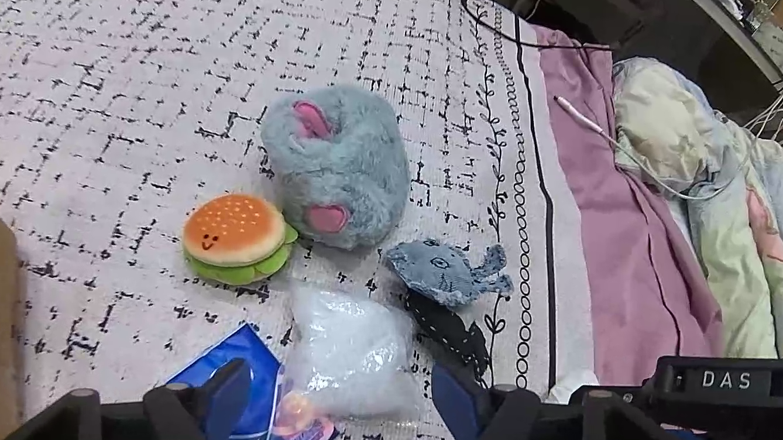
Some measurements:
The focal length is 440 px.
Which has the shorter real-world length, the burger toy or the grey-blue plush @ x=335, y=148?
The burger toy.
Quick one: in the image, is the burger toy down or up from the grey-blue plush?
Down.
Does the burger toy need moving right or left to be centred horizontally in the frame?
Right.
